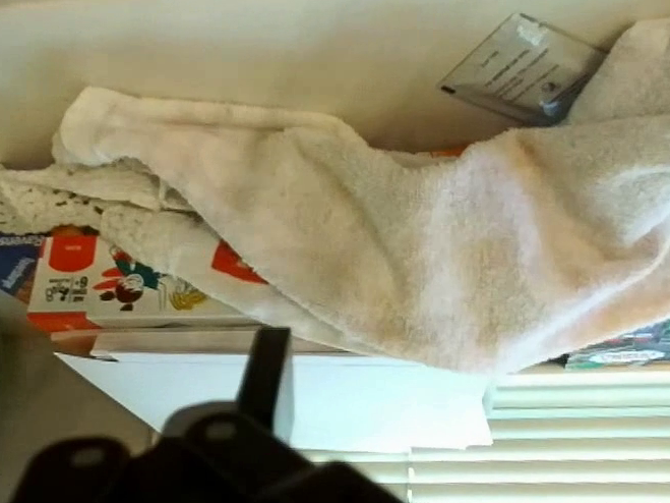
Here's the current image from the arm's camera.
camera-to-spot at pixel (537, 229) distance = 365 mm
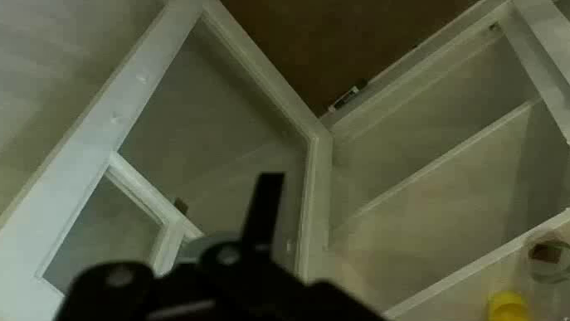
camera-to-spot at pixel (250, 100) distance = 1291 mm
